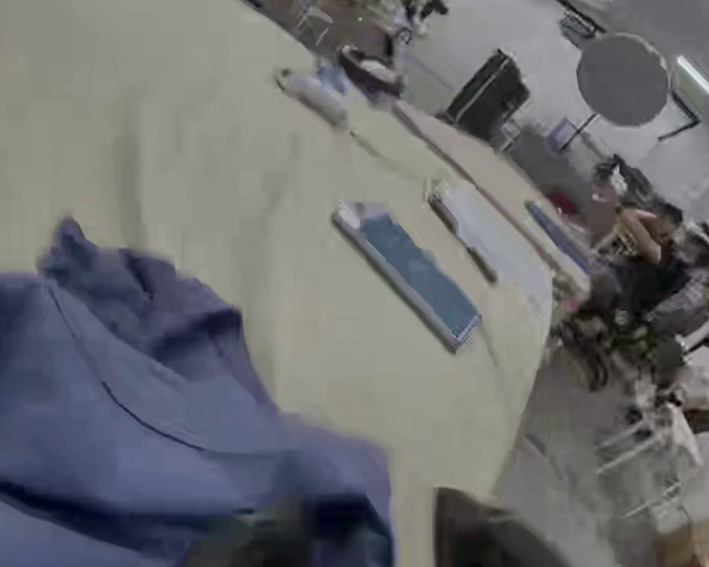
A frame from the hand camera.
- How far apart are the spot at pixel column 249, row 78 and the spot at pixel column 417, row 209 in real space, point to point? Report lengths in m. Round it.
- 0.27 m
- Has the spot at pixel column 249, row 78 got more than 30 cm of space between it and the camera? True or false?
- true
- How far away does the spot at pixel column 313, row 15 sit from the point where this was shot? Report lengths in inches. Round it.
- 145 in
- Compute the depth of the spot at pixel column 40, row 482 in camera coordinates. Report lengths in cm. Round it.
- 9 cm
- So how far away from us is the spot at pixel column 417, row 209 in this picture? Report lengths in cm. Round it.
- 45 cm
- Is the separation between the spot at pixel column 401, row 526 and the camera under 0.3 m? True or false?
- true
